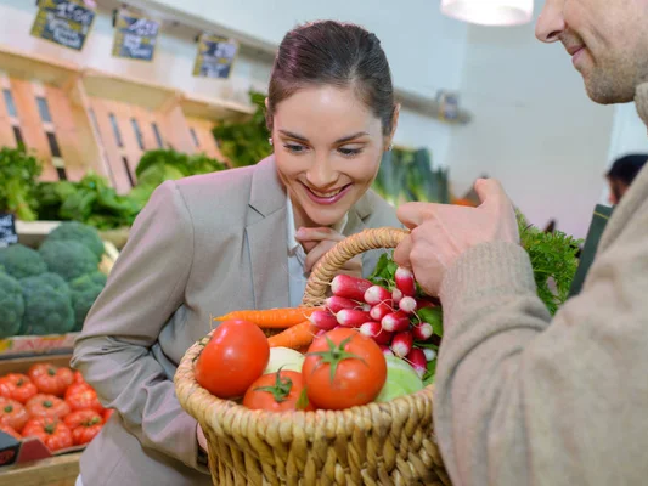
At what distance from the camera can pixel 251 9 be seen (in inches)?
182

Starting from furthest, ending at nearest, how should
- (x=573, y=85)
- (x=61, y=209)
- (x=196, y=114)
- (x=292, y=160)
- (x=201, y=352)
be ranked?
(x=573, y=85) → (x=196, y=114) → (x=61, y=209) → (x=292, y=160) → (x=201, y=352)

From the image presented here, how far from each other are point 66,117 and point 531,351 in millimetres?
3443

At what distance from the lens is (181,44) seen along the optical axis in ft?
14.3

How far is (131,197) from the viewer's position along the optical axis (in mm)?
3546

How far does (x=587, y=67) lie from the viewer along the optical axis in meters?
0.99

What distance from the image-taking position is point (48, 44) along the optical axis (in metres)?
3.79

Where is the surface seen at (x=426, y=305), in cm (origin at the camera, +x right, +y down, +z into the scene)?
(20, 12, 130)

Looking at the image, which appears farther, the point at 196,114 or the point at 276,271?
the point at 196,114

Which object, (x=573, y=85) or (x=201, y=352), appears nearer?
(x=201, y=352)

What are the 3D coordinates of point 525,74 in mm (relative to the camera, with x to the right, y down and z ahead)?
(1863, -1554, 6108)

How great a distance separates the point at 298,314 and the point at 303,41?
705mm

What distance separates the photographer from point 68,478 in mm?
2336

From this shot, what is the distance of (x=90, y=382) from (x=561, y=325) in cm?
121

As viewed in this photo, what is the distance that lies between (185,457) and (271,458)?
561 mm

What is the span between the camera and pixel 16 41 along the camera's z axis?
11.8 ft

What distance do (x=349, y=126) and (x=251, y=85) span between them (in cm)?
332

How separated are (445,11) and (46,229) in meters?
2.64

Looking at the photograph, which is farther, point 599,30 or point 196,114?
point 196,114

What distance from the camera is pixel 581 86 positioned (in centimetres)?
567

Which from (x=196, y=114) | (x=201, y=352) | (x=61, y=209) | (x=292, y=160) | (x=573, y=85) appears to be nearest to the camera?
(x=201, y=352)

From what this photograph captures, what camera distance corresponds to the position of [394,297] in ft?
4.27

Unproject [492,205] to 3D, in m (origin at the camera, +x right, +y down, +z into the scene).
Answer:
(0.26, -0.06, 1.04)
